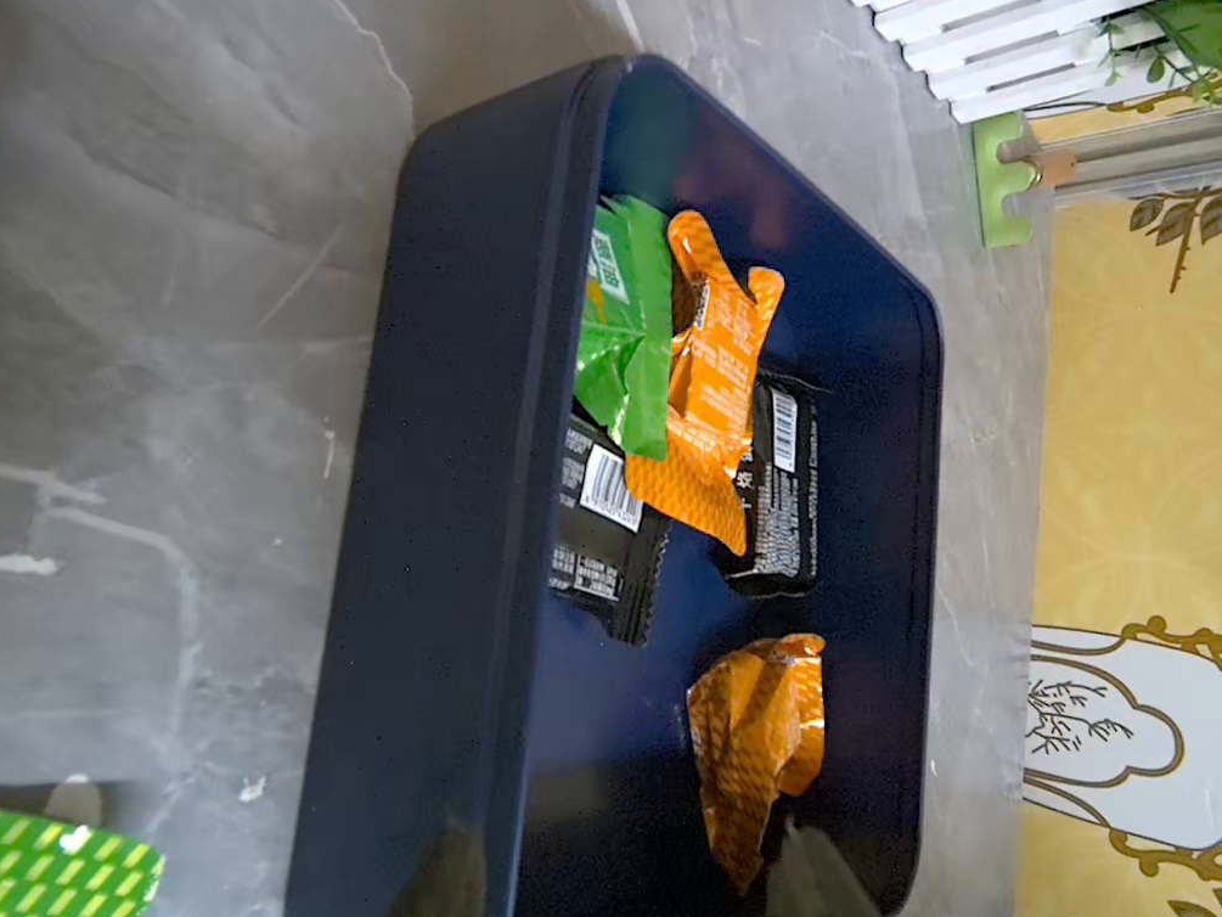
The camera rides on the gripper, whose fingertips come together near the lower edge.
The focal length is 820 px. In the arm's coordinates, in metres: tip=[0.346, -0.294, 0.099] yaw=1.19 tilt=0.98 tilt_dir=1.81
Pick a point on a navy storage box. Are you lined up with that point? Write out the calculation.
Navy storage box: pixel (440, 465)
Going straight down, the gripper lands at: (235, 712)
Gap right in the image ~ 0.026 m
Gap up in the image ~ 0.044 m
Image right, in the arm's axes = (cos(yaw), sin(yaw)) = (cos(1.19), sin(1.19)) = (0.372, 0.928)
Image up, in the arm's axes = (-sin(yaw), cos(yaw)) = (-0.928, 0.372)
Move = gap right * image right + gap up * image up = 0.026 * (0.372, 0.928) + 0.044 * (-0.928, 0.372) = (-0.031, 0.040) m
New position = tip + move = (0.346, -0.294) + (-0.031, 0.040) = (0.315, -0.254) m
Distance to move = sqrt((-0.031)**2 + 0.040**2) = 0.051 m
Lined up (within 0.02 m)? 0.051 >= 0.02, so no
